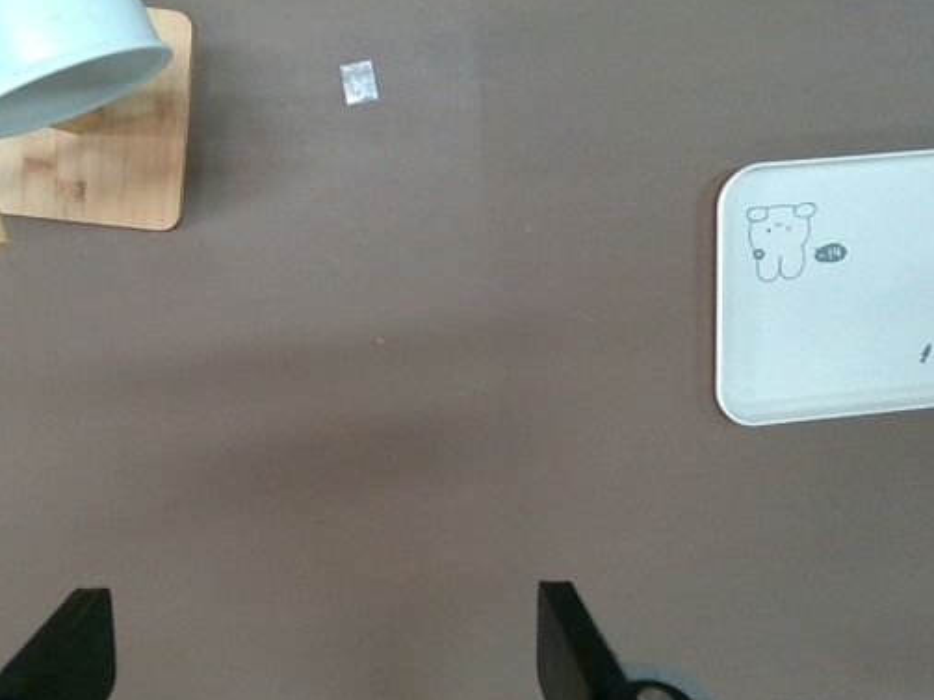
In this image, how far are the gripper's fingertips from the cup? about 24 centimetres
